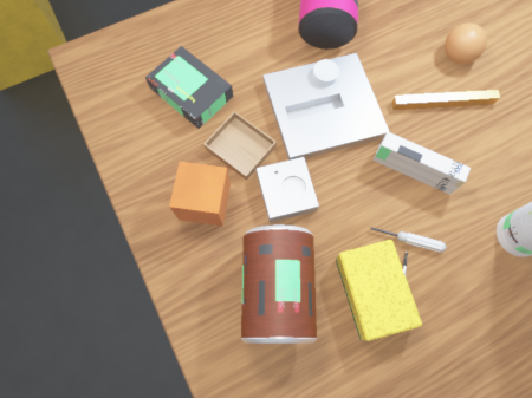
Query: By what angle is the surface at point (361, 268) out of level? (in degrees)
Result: 0
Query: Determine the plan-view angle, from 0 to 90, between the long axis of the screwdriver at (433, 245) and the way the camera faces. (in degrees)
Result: 74
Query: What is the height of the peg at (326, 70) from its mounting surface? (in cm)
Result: 1
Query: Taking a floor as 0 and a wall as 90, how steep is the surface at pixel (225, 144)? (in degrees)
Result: 0
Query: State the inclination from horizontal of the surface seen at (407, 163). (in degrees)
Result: 89
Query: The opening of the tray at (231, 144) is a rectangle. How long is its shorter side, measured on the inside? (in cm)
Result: 5
